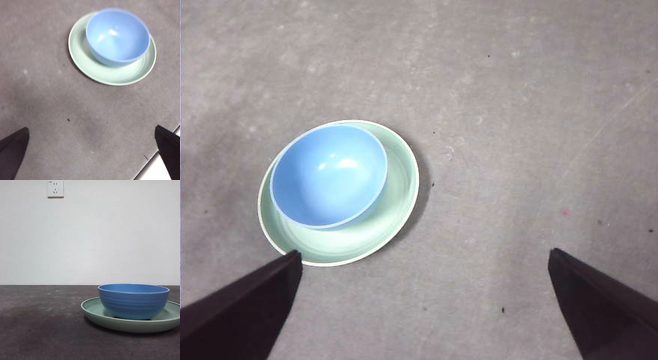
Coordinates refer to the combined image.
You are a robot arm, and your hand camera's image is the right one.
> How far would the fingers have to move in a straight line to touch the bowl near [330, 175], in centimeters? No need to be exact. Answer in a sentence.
Measured at the fingertips, my distance to the bowl near [330, 175] is 35 cm.
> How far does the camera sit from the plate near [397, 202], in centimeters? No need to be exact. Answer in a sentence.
The range from the camera to the plate near [397, 202] is 42 cm.
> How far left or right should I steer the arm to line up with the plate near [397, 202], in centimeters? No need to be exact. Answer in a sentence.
In the left-right direction, the plate near [397, 202] is displaced from the claw by 3 cm left.
